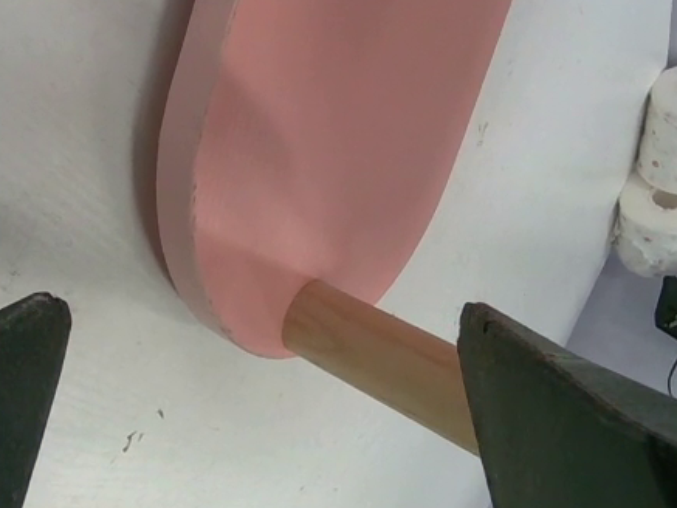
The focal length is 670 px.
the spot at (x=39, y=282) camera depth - 19.0 cm.
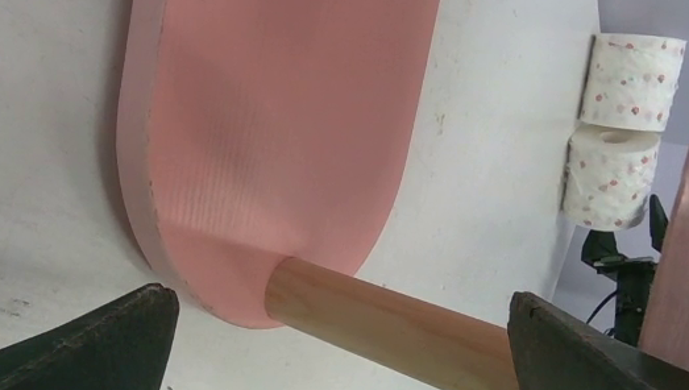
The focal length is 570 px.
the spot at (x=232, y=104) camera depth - 21.3 cm.
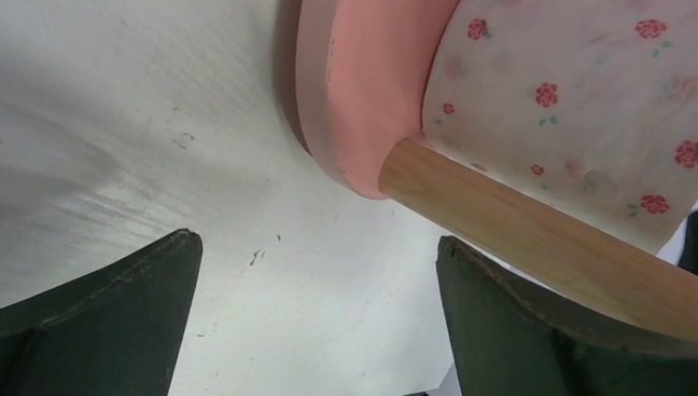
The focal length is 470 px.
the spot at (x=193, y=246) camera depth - 14.1 cm.
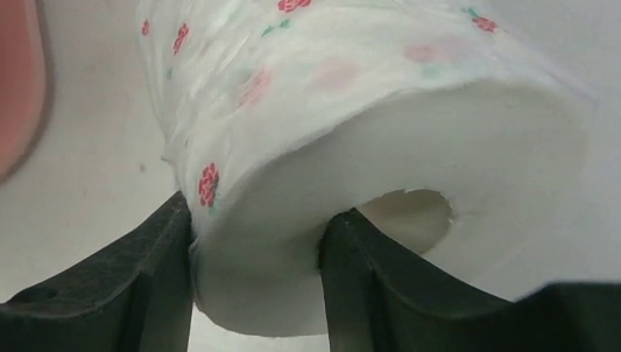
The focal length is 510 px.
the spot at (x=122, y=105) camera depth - 36.6 cm.
